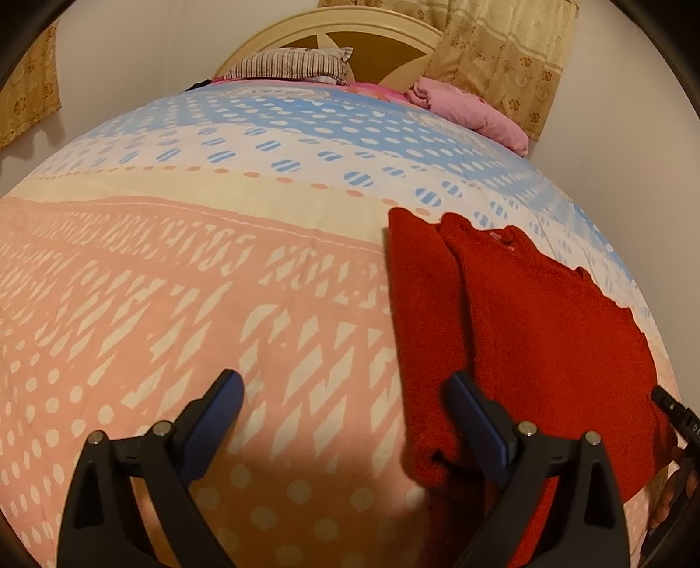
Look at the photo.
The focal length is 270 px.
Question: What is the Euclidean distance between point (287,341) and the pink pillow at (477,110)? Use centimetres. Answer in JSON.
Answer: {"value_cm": 123.7}

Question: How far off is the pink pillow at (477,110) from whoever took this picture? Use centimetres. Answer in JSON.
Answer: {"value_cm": 81.8}

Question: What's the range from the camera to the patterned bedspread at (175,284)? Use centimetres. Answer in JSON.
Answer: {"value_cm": 13.2}

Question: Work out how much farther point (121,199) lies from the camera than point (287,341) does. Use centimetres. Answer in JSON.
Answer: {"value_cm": 4.8}

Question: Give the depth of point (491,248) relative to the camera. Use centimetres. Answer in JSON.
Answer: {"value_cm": 19.6}

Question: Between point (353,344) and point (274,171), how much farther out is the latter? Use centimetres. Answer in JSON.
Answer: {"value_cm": 10.0}

